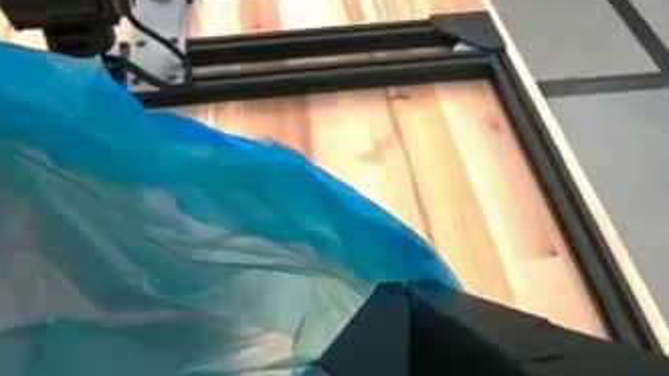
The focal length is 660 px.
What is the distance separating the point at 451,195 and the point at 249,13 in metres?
0.31

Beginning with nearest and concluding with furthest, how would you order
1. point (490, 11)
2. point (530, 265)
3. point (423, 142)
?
point (530, 265) → point (423, 142) → point (490, 11)

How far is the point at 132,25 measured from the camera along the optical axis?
1.958 ft

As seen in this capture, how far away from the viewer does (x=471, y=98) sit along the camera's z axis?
1.977 feet

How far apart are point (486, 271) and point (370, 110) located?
194 millimetres

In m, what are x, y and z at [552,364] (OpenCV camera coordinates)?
(0.021, 0.017, 0.062)

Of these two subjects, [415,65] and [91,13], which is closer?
[91,13]

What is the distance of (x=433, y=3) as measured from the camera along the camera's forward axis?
703mm

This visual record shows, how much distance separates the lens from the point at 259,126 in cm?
57.9

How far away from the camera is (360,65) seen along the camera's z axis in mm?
615

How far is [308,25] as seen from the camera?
679 millimetres

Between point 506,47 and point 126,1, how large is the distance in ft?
1.14

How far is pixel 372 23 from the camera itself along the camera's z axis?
65.8cm

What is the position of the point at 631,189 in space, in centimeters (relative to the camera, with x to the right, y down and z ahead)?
(71.5, 0.3, 155.7)

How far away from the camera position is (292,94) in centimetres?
60.6

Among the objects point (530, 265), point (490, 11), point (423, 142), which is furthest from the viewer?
point (490, 11)

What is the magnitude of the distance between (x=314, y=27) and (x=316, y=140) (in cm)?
16.6

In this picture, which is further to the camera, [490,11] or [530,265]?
[490,11]

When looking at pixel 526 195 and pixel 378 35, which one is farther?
pixel 378 35

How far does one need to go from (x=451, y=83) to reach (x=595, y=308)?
0.835ft

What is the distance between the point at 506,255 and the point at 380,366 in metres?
0.43

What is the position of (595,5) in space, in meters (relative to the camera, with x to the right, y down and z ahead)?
(0.843, -0.591, 2.096)

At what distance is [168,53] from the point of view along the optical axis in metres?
0.61
